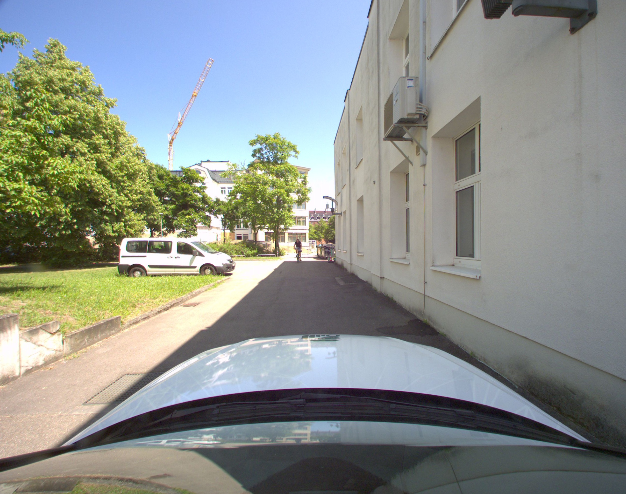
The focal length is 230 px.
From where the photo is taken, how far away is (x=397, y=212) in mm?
6205

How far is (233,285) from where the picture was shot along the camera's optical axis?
29.2 ft

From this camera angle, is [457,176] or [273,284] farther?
[273,284]

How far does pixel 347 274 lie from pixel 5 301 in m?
9.73

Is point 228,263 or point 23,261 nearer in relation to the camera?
point 228,263

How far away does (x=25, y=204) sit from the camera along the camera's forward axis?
14.4 feet

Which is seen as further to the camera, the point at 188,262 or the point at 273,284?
the point at 188,262

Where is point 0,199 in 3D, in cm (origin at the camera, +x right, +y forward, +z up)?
(-587, 435, 85)

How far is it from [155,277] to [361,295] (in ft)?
27.9

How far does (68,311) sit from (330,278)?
773cm

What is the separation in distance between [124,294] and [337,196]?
12.6m

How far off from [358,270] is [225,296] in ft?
17.6

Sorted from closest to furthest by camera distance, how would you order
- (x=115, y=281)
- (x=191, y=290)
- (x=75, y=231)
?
(x=191, y=290)
(x=115, y=281)
(x=75, y=231)

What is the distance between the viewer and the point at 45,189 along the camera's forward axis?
4499 millimetres

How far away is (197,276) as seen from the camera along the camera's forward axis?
10004 mm

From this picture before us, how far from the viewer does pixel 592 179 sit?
1825mm

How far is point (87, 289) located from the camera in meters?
6.03

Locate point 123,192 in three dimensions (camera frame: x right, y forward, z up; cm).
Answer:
(-1323, 1595, 358)

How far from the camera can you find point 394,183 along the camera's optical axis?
245 inches

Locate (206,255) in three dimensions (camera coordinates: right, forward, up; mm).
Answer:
(-5111, 10802, -465)

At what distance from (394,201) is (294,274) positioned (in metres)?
6.50

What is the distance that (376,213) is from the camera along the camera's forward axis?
6867 mm

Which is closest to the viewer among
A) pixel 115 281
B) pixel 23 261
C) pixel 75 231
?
pixel 115 281
